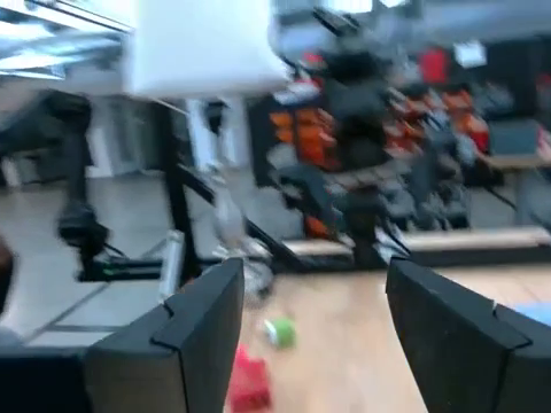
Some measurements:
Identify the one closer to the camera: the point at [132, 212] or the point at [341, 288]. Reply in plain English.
The point at [341, 288].
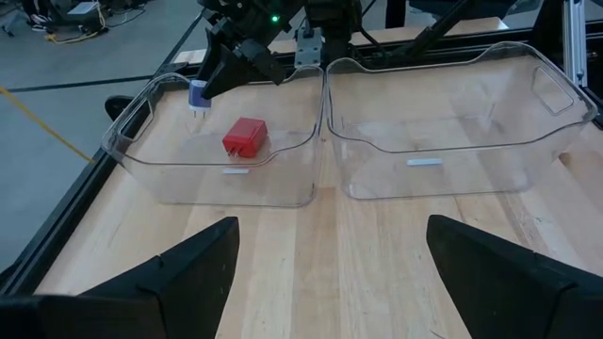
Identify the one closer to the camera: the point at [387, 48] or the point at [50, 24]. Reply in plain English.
The point at [387, 48].
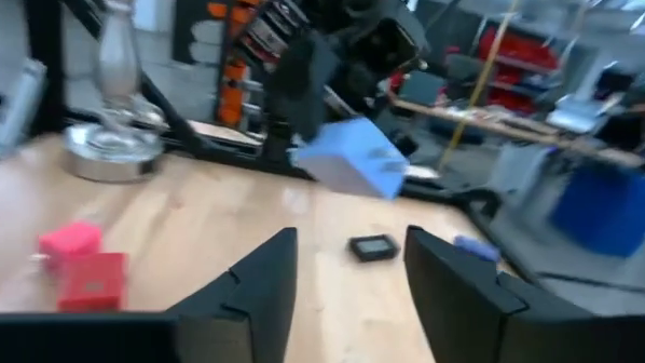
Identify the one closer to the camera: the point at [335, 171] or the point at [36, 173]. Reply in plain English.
The point at [335, 171].
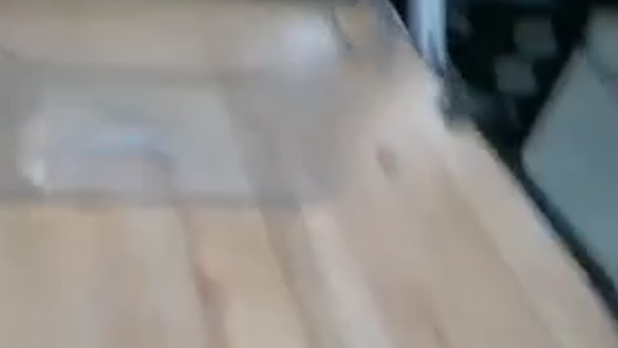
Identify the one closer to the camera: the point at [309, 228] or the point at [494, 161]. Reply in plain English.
The point at [309, 228].
